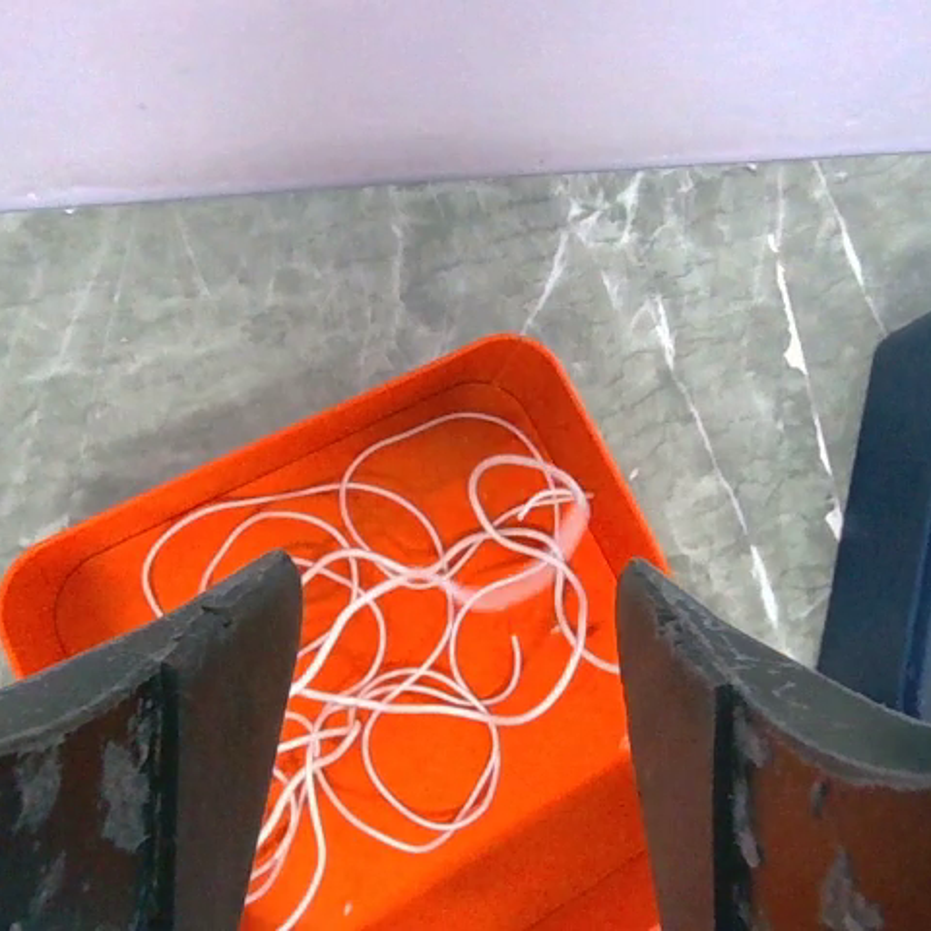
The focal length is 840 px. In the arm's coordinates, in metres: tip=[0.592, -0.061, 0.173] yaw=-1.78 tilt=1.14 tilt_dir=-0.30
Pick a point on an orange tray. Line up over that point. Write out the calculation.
Orange tray: at (545, 858)
Spot straight below the gripper: (397, 623)
Offset right in the picture ≈ 0.055 m
Offset up in the picture ≈ -0.080 m
Picture right, in the arm's axes = (cos(yaw), sin(yaw)) = (cos(-1.78), sin(-1.78)) = (-0.208, -0.978)
Picture up, in the arm's axes = (-sin(yaw), cos(yaw)) = (0.978, -0.208)
Move = offset right · picture right + offset up · picture up = 0.055 · (-0.208, -0.978) + (-0.080) · (0.978, -0.208) = (-0.090, -0.037) m
Goal = tip + move = (0.592, -0.061) + (-0.090, -0.037) = (0.502, -0.098) m
Distance to move = √((-0.090)² + (-0.037)²) = 0.097 m
Already lined up (within 0.02 m)? 0.097 ≥ 0.02, so no
